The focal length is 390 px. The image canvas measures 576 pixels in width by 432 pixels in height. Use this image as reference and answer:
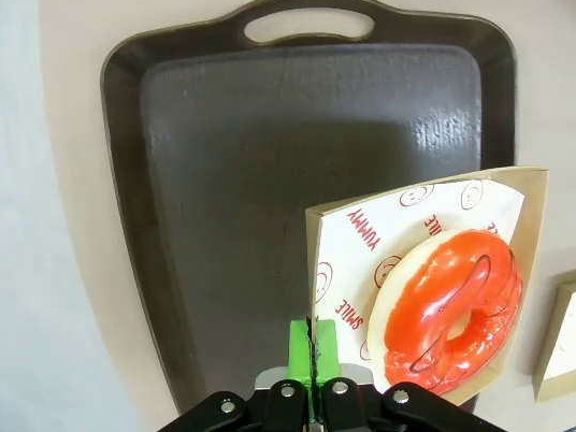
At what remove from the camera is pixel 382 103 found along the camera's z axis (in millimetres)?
261

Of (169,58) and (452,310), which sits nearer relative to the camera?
(452,310)

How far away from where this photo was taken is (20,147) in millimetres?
1116

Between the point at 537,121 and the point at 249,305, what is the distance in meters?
0.281

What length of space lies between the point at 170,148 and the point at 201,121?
0.031 meters

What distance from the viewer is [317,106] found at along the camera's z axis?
26.3cm

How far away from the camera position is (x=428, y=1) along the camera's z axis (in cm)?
23.8

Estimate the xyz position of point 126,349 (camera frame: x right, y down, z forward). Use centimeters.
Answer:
(-15.6, 12.7, 33.6)

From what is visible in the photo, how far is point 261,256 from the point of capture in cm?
29.8

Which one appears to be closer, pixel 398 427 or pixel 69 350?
pixel 398 427

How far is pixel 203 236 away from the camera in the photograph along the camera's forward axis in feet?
0.965

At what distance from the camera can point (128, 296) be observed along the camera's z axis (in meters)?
0.318

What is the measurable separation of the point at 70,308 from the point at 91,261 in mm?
1248

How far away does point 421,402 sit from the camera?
0.305 ft

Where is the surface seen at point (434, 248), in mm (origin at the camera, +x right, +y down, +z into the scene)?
(63, 14, 159)

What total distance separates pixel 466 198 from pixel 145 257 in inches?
9.11

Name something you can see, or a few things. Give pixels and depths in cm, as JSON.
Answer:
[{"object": "brown cardboard box", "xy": [526, 217], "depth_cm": 18.1}]

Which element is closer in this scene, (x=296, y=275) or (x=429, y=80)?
(x=429, y=80)
